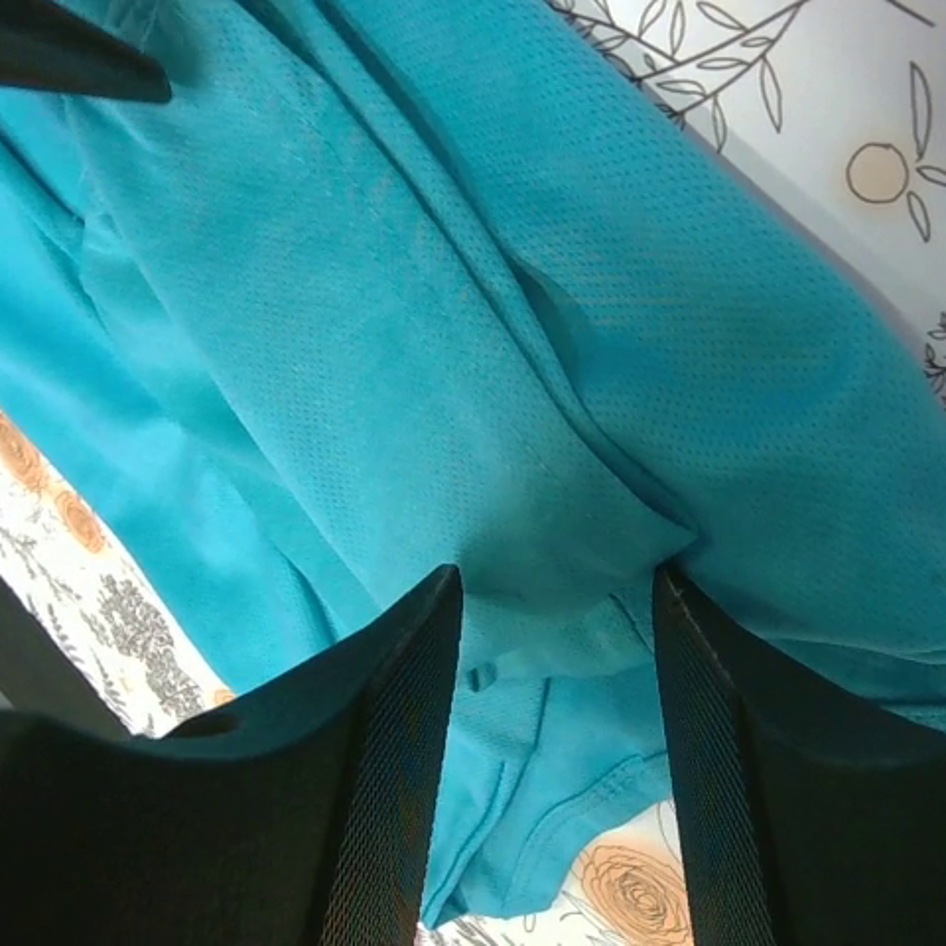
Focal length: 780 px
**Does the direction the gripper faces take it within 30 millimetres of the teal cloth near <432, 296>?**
No.

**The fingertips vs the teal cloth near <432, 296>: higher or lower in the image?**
In the image, the fingertips appear lower than the teal cloth near <432, 296>.

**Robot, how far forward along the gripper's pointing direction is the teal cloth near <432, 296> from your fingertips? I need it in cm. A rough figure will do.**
4 centimetres in the pointing direction.

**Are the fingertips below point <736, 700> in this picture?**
No.

